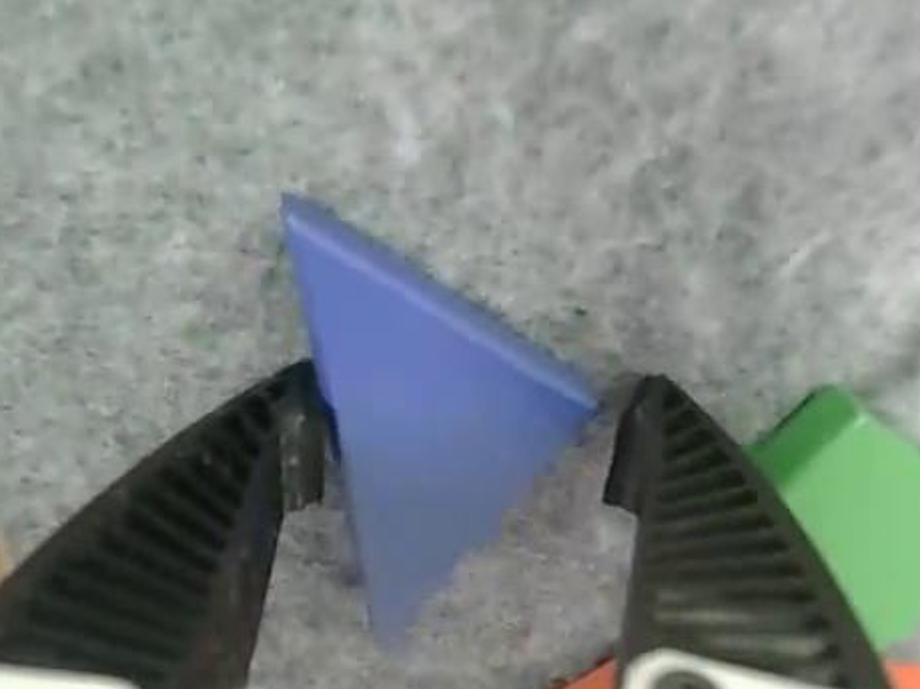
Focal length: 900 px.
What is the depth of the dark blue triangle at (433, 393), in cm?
11.4
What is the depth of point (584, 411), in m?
0.114
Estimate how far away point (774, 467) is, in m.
0.120
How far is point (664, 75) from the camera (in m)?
0.103
